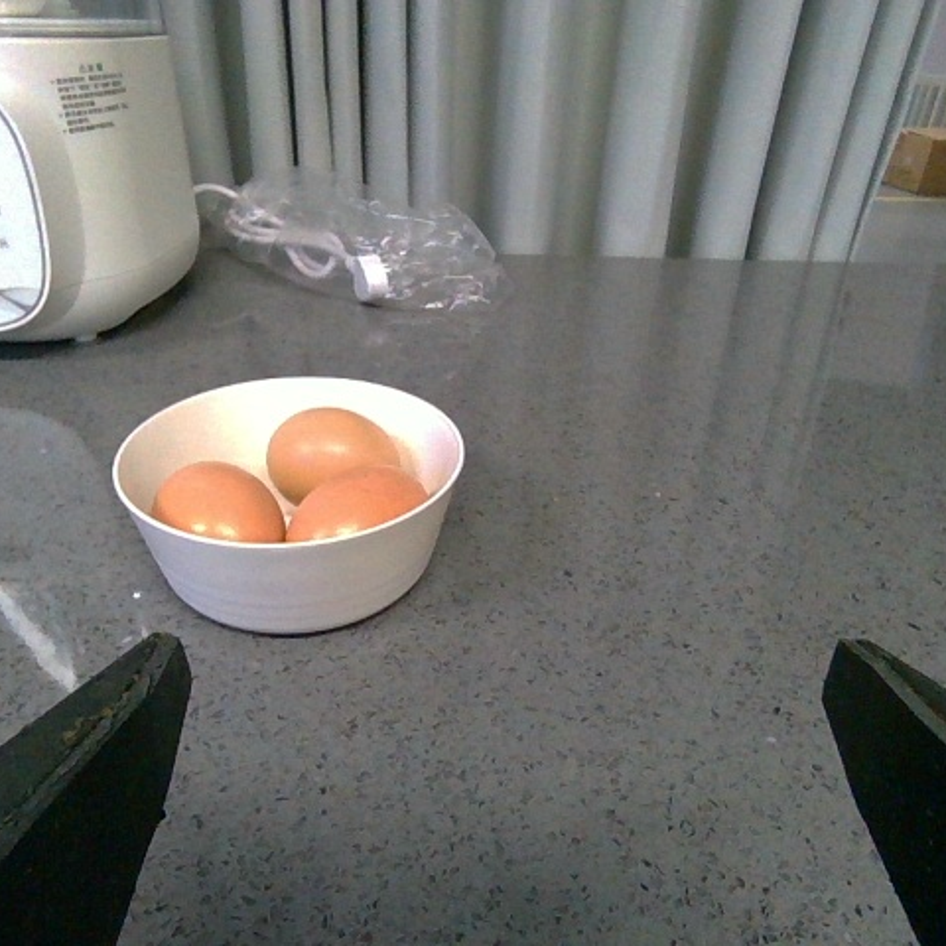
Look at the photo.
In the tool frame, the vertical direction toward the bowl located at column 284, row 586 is down.
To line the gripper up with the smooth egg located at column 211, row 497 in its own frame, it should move 7.9 centimetres left and 6.2 centimetres down.
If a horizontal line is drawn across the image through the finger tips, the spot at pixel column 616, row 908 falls below it.
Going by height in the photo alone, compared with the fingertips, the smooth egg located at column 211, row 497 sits higher.
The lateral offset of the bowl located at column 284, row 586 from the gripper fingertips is 5.1 centimetres left.
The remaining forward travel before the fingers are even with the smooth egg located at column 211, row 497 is 14.2 centimetres.
